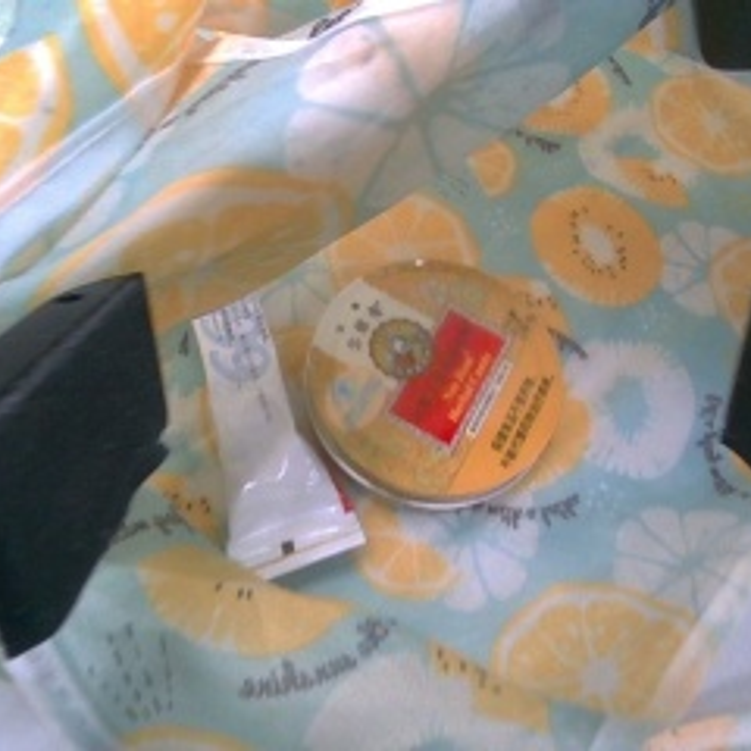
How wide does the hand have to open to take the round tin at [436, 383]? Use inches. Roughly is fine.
I'd estimate 3 inches.
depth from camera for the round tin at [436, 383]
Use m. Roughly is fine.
Estimated at 0.18 metres.
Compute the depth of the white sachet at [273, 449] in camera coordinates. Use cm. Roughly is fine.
Roughly 18 centimetres from the viewpoint.
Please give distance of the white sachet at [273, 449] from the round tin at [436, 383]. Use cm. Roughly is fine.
It's about 5 centimetres.
